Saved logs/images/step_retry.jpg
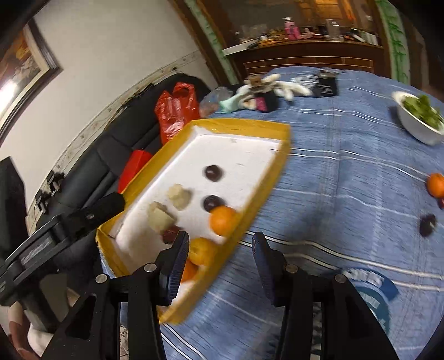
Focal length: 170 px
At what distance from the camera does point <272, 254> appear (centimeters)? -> Point <272, 254> appears at a camera distance of 9 cm.
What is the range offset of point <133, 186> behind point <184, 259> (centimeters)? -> The depth of point <133, 186> exceeds that of point <184, 259> by 20 cm.
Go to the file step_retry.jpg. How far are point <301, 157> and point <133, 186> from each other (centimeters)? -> The straight-line distance between point <301, 157> and point <133, 186> is 30 cm.
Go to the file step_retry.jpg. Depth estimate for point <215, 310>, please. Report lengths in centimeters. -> Relative to the camera, point <215, 310> sits at a depth of 15 cm.
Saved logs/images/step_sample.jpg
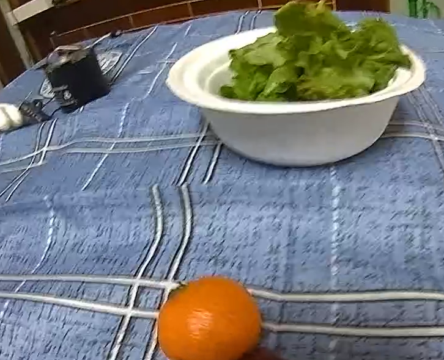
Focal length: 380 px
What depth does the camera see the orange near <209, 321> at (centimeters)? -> Judging by eye, the orange near <209, 321> is 11 cm from the camera.
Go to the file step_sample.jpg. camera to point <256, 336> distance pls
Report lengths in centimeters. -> The z-distance from the camera to point <256, 336> is 11 cm.
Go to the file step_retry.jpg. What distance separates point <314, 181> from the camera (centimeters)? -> The distance between the lens and point <314, 181> is 20 cm.
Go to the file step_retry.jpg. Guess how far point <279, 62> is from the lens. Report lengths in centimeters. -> Judging by eye, point <279, 62> is 86 cm from the camera.
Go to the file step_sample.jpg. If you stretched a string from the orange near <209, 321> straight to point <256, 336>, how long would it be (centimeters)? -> The 3D distance between the orange near <209, 321> and point <256, 336> comes to 2 cm.
